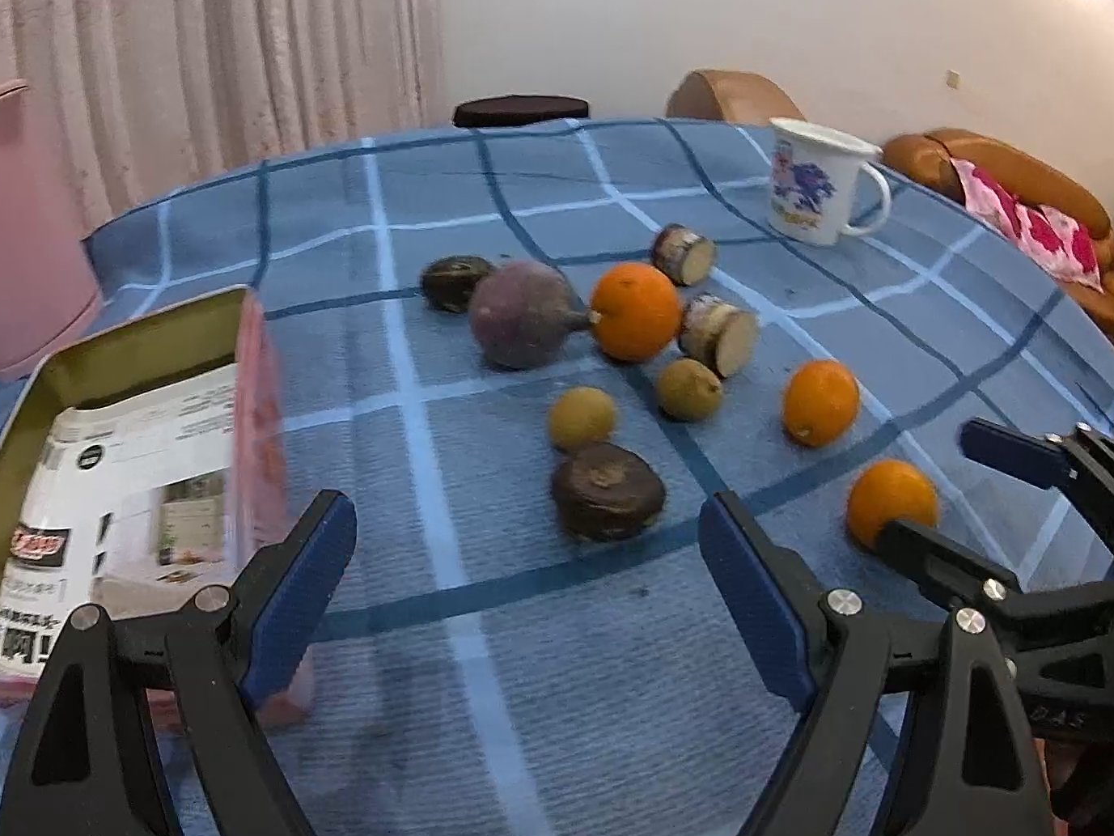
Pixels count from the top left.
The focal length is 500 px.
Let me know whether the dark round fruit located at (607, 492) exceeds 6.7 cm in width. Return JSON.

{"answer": false}

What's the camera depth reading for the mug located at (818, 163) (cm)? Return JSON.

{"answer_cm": 32.9}

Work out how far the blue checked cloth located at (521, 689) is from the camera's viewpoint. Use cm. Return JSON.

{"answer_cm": 12.1}

